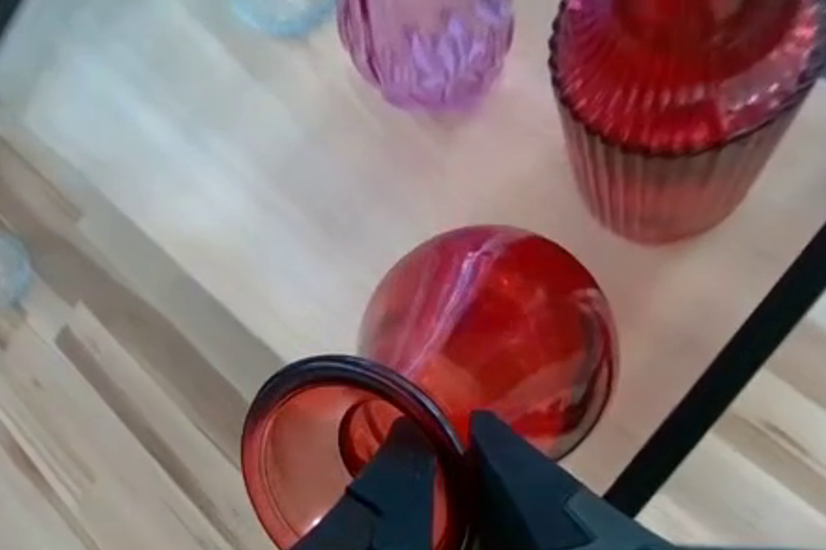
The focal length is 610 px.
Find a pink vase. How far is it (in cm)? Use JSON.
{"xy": [425, 45], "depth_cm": 19.5}
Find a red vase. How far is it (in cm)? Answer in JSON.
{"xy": [683, 73], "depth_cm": 12.2}
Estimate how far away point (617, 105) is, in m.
0.132
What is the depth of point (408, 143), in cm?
25.1
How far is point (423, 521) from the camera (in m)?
0.068
